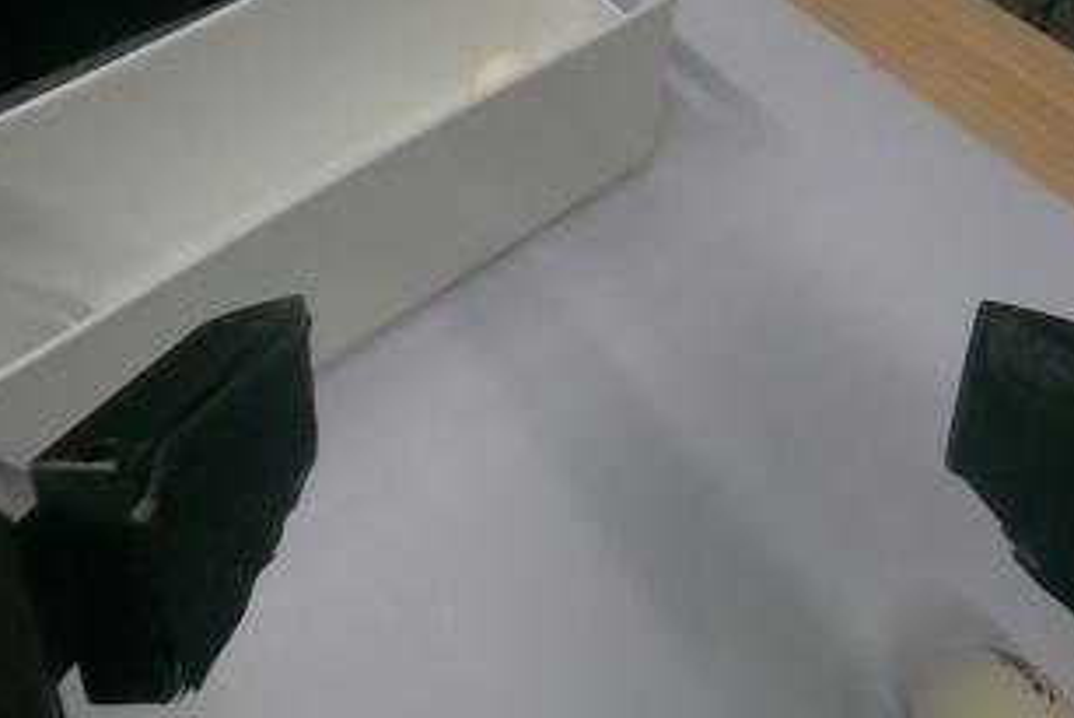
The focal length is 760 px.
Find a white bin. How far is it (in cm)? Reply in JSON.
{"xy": [351, 131], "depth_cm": 33.6}
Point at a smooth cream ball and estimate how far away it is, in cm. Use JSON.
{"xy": [981, 684], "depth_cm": 19.9}
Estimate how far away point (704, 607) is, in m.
0.245
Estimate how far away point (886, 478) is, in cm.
26.2
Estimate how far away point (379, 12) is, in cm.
30.2
